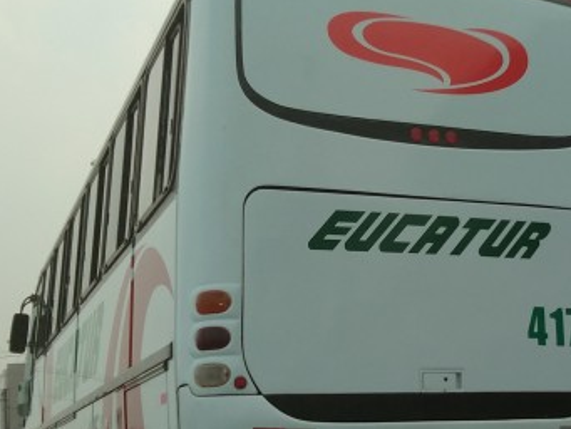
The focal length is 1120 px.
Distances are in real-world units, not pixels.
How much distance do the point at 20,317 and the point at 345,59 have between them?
10.5m

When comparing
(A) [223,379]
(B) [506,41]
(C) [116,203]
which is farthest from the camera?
(C) [116,203]

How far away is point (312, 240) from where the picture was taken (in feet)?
19.8

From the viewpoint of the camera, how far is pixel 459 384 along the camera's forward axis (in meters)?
6.10

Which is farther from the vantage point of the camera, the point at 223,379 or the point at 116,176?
the point at 116,176

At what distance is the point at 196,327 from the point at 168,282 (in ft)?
1.81

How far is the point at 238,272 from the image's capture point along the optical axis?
5.88 m

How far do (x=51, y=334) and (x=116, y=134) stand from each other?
185 inches

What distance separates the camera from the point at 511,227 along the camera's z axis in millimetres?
6476

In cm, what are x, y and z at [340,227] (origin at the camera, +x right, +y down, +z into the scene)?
(30, 7, 612)

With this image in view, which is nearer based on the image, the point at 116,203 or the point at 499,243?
the point at 499,243

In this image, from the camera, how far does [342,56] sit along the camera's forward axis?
20.9 ft

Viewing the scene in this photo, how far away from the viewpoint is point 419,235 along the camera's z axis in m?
6.24

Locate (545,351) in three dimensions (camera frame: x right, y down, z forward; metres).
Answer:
(1.49, 0.78, 6.35)

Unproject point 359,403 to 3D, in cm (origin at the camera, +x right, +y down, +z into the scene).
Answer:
(39, 99, 588)

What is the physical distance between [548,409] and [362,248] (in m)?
1.42

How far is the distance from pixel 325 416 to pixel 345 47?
2.08 meters

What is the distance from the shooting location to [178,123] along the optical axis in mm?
6435

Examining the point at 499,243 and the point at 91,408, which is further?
the point at 91,408

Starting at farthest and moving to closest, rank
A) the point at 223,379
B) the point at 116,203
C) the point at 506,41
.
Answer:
1. the point at 116,203
2. the point at 506,41
3. the point at 223,379

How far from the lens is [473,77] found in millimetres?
6628

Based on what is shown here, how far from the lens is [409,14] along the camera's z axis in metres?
6.65

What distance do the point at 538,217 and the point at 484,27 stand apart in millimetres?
1202
